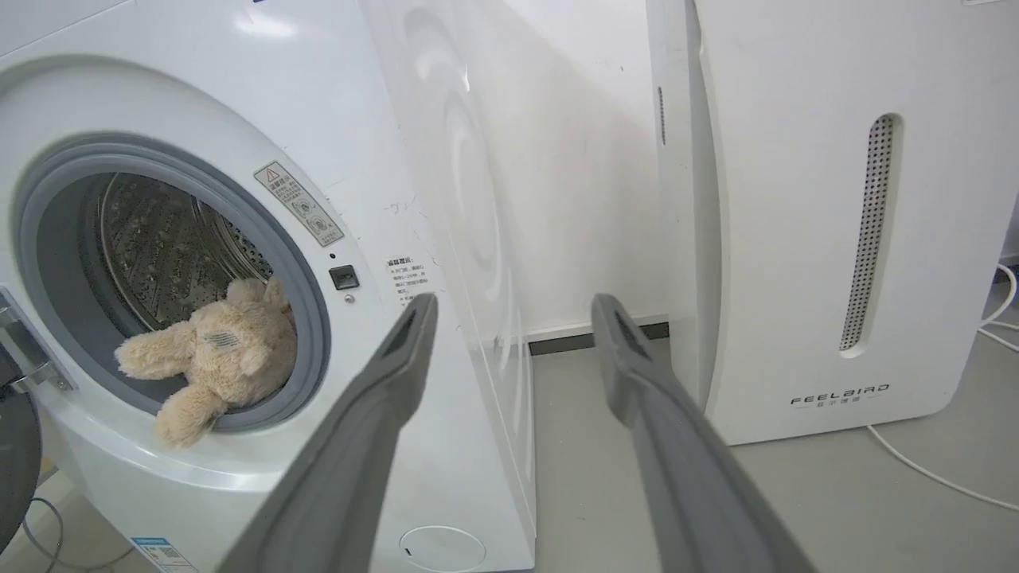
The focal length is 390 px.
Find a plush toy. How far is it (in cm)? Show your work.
Position in the image: (232, 347)
Edges: (192, 313), (244, 405)
Size in the image = sqrt((244 - 192)**2 + (405 - 313)**2) = 106 px
Physical size ~ 12.8 cm
Depth = focal length * physical size / size in the image = 390 * 12.8 / 106 = 47.1 cm
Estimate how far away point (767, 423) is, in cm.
60.9
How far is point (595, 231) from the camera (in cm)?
85.3
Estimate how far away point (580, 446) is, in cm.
72.2
